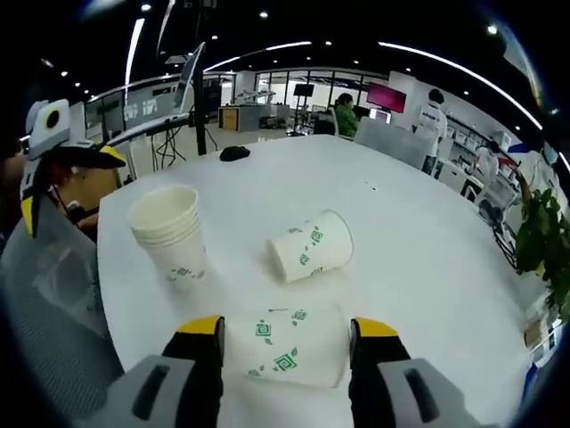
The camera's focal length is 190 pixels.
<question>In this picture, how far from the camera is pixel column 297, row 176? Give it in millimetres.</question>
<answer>462mm.</answer>
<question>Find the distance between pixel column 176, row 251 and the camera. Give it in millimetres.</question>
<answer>144mm.</answer>
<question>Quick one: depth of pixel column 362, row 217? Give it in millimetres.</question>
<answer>348mm.</answer>
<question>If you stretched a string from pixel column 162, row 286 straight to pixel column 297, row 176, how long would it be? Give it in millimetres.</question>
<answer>388mm.</answer>
